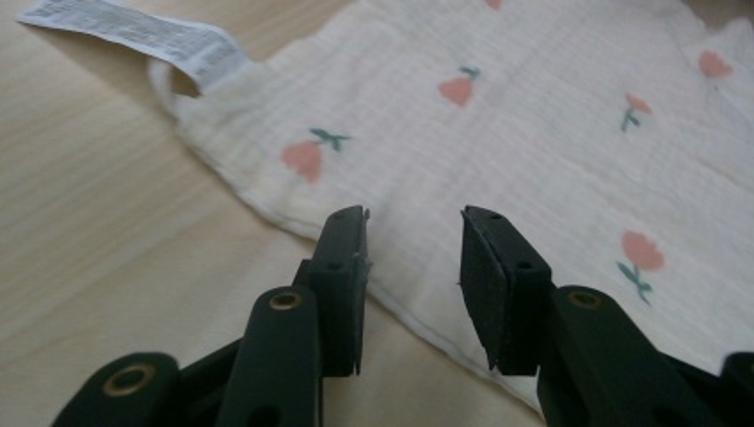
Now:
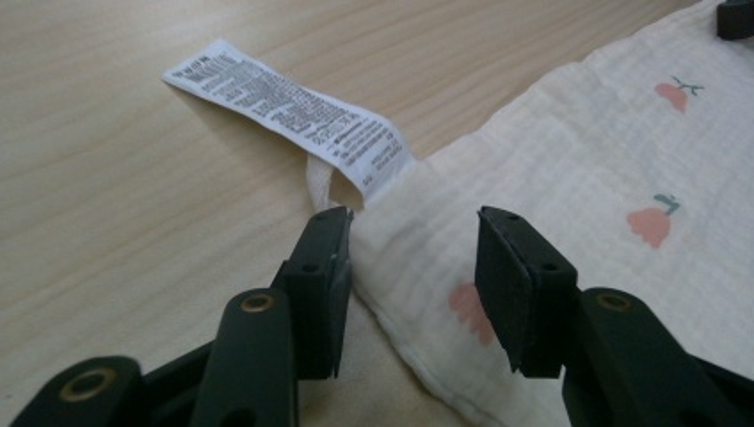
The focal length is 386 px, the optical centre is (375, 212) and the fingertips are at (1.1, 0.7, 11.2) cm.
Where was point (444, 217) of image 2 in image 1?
[279, 101]
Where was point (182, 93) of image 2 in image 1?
[35, 29]
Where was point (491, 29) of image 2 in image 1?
out of view
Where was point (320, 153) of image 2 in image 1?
[155, 53]
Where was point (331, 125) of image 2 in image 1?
[169, 35]
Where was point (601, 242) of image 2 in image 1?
[418, 106]
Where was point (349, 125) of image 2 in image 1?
[185, 34]
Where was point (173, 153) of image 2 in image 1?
[31, 76]
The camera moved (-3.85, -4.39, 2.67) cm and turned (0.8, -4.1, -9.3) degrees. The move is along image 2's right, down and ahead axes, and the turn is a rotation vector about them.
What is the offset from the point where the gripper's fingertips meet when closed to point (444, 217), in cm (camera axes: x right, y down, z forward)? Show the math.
In image 1: (279, 101)
Lens distortion: small
Without the rotation = (279, 101) rotated by (-0.8, 4.1, 9.3) degrees = (326, 97)
Parallax in y = 97 − 217 = -120 px
Pixels from centre = 97 − 212 = -115 px
Depth = (focal length × move down − pixels from centre × move ahead) / parallax = (386 × (-4.39) − (-115) × 2.67) / (-120) = (-1694.54 − (-307.05)) / (-120) = -1387.49 / (-120) = 11.6 cm
Right of the camera = (x − centre x) × depth / focal length = (444 − 375) × 11.6 / 386 = 2.1 cm
Down from the camera = (y − centre y) × depth / focal length = (217 − 212) × 11.6 / 386 = 0.2 cm
From the fingertips = (right, down, depth) − fingertips = (2.1, 0.2, 11.6) − (1.1, 0.7, 11.2) = (1.0, -0.5, 0.4) cm
Would closing now pinch that exact spot? yes
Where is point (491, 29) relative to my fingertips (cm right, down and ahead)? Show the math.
In image 1: out of view, so can't triangulate
Depth ≈ 17.9 cm
Right of the camera = (x − centre x) × depth / focal length = (491 − 375) × 17.9 / 386 = 5.4 cm
Down from the camera = (y − centre y) × depth / focal length = (29 − 212) × 17.9 / 386 = -8.5 cm
From the fingertips = (right, down, depth) − fingertips = (5.4, -8.5, 17.9) − (1.1, 0.7, 11.2) = (4.3, -9.2, 6.7) cm
Would closing now pinch that exact spot? no
